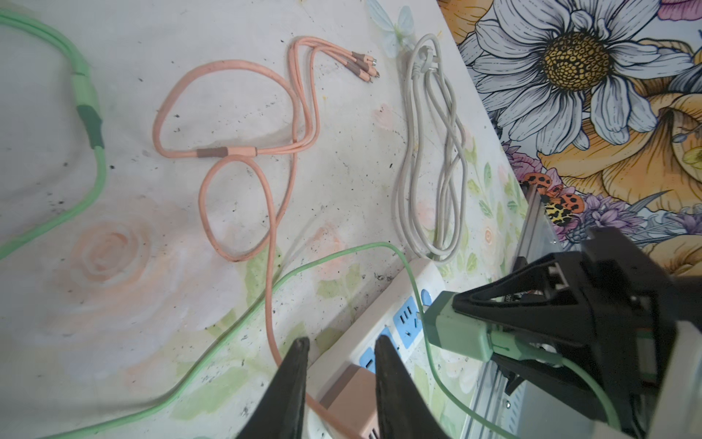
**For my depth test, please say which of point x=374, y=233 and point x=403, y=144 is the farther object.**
Point x=403, y=144.

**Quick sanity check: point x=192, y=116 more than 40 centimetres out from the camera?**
No.

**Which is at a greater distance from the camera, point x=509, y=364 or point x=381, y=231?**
Point x=381, y=231.

